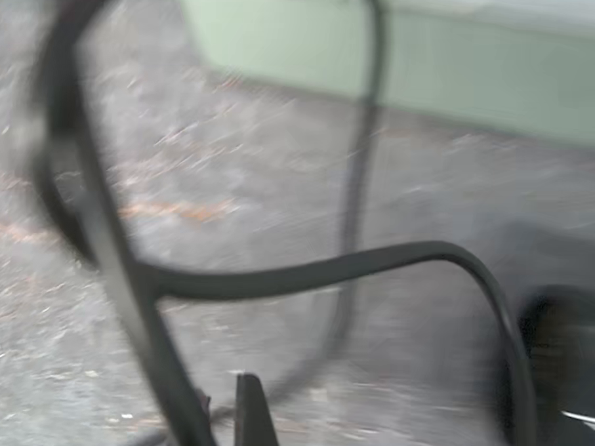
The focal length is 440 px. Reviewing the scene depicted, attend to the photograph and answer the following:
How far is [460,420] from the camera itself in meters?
0.234

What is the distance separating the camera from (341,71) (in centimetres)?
25.3

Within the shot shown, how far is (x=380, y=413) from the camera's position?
23.2 cm

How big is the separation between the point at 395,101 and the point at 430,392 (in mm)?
148

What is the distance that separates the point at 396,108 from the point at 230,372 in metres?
0.177

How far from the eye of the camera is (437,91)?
0.257 meters

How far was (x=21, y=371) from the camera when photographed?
222mm

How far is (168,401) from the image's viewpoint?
7.7 cm

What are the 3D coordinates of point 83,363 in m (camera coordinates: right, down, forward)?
(-0.115, 0.070, 0.226)

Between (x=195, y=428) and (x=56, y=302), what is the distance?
0.192 metres

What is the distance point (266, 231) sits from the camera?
257 mm

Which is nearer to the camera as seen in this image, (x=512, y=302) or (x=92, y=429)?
(x=92, y=429)

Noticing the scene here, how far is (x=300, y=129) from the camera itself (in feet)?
0.915

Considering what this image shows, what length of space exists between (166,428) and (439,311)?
0.194 meters

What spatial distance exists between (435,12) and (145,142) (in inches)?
6.97

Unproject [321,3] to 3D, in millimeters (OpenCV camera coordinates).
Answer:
(10, -94, 198)

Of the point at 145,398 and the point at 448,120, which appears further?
the point at 448,120

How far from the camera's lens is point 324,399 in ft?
0.759

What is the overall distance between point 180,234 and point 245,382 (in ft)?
0.549

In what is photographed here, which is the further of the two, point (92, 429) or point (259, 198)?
point (259, 198)

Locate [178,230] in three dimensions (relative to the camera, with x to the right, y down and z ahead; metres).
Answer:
(-0.071, 0.004, 0.253)
